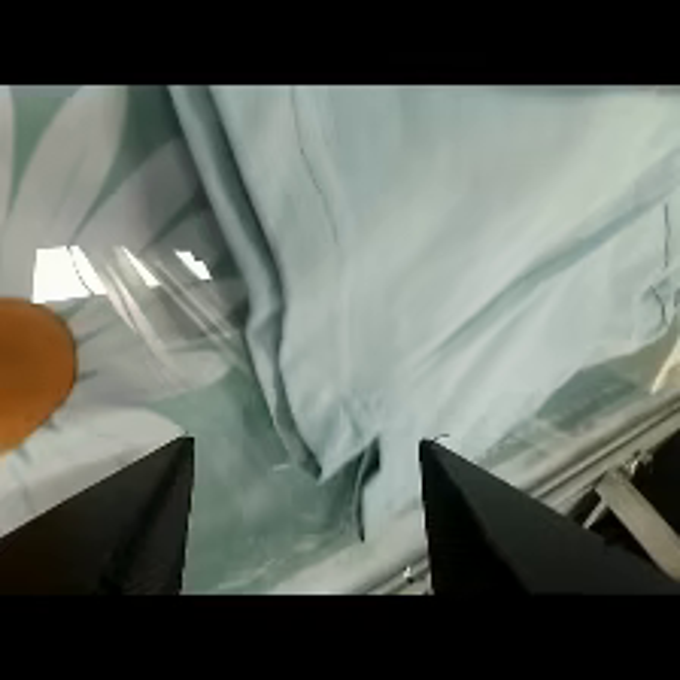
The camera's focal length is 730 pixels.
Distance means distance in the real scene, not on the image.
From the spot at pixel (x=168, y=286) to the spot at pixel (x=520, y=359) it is 20.1 centimeters.
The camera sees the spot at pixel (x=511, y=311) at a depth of 27.8 centimeters.
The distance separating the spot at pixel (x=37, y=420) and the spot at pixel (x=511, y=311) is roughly 18.6 centimeters.
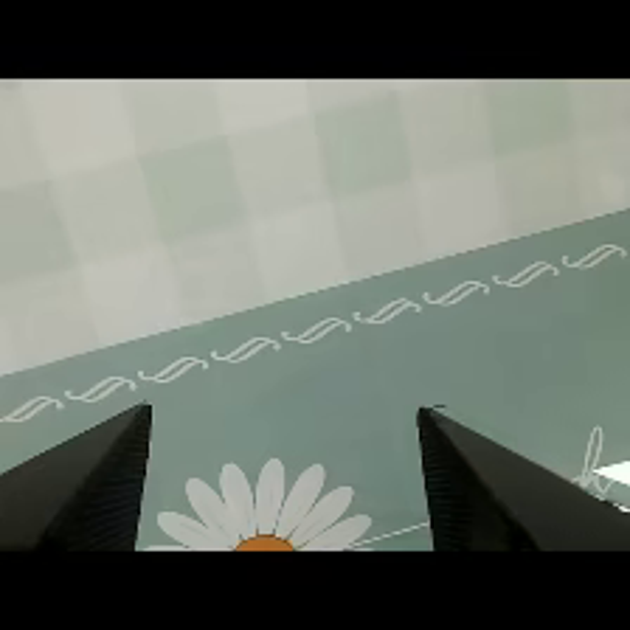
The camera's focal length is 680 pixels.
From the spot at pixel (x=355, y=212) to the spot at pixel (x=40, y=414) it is 17.2 centimeters.
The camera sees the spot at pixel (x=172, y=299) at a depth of 30.6 centimeters.
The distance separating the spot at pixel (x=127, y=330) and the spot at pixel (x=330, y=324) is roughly 9.3 centimeters.
